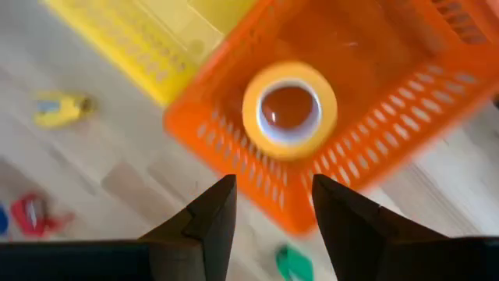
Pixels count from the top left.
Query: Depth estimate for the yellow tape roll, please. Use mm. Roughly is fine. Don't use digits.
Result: One hundred seventy-one millimetres.
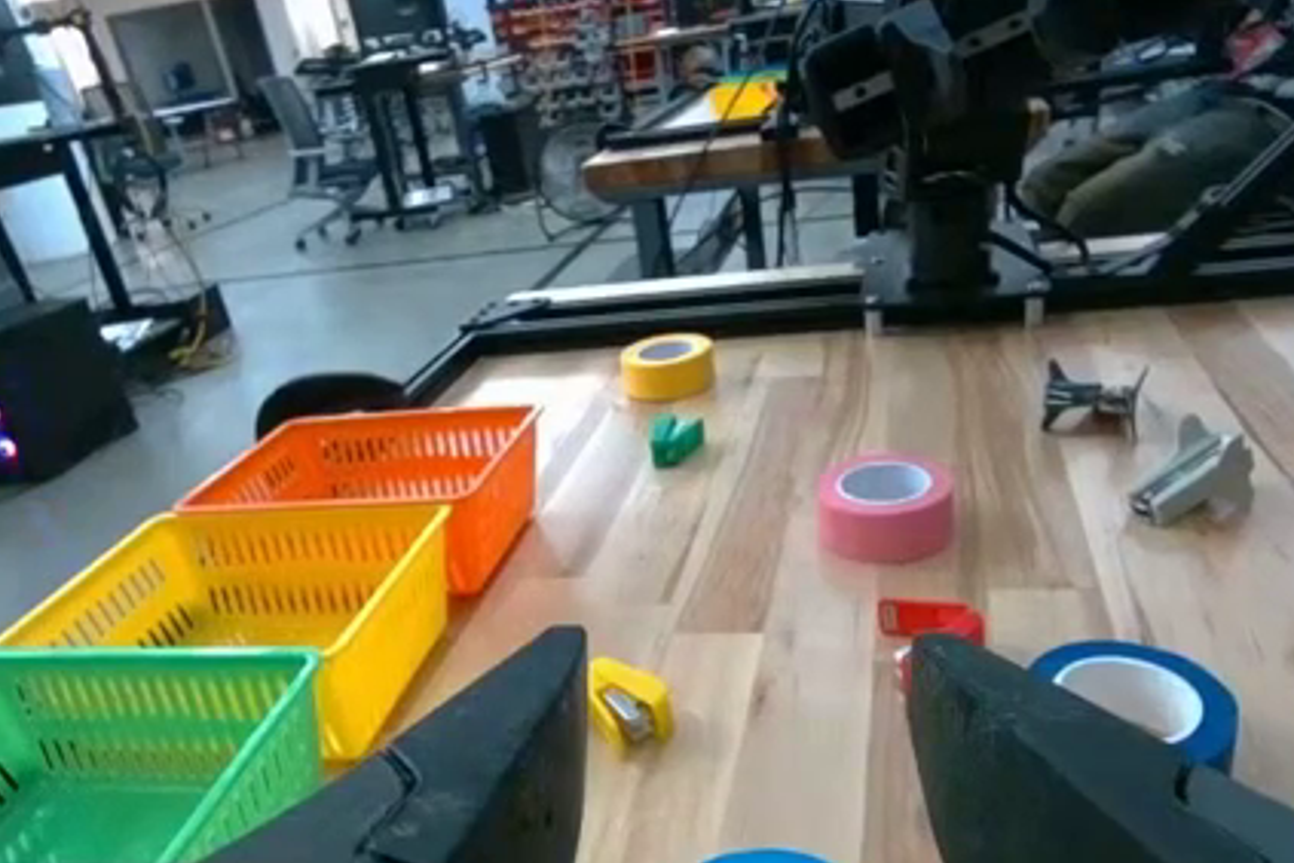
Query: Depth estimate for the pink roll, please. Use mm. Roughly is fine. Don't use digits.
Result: Four hundred sixty-four millimetres.
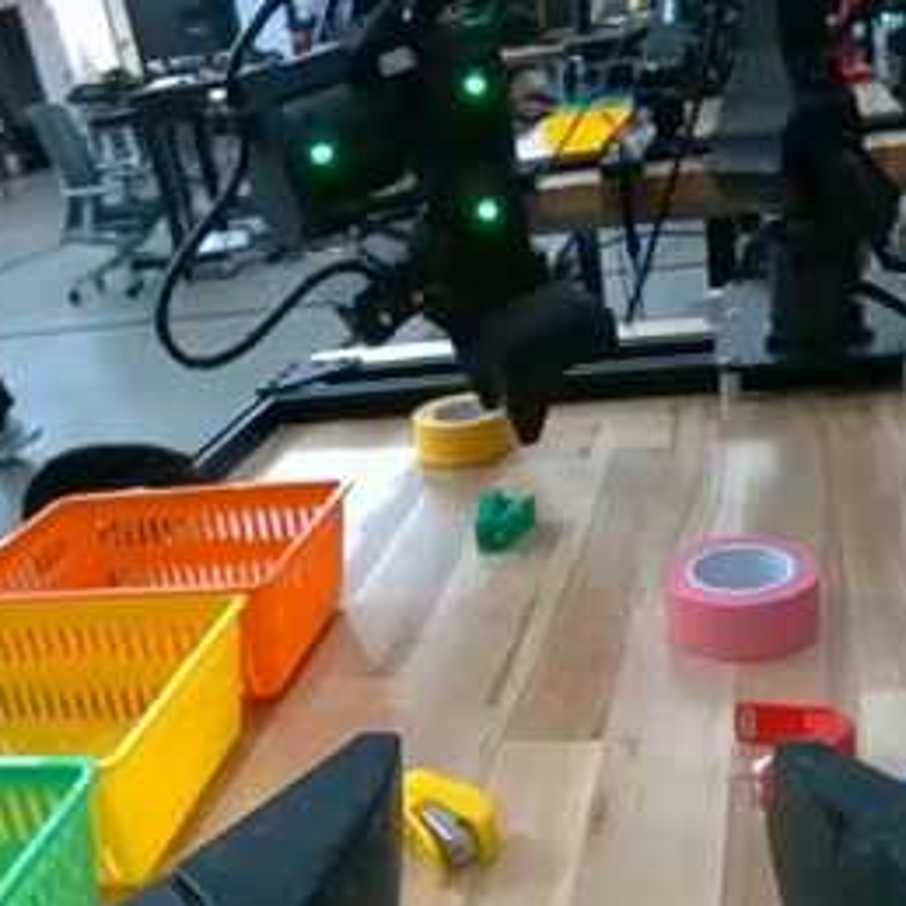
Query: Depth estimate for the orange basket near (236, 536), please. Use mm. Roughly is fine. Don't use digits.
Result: Five hundred thirty-seven millimetres.
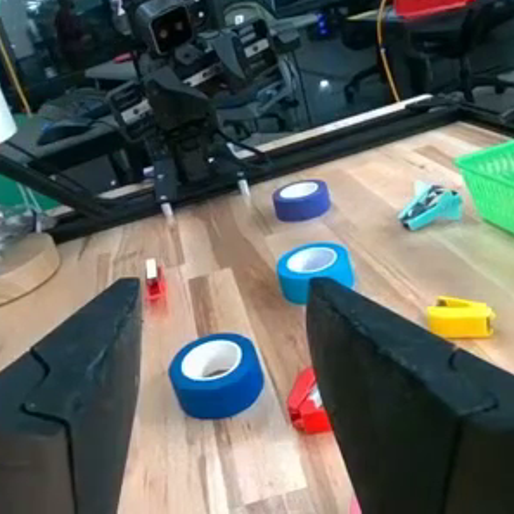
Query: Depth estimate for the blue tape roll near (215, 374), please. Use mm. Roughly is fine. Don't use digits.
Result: Three hundred eighty-seven millimetres.
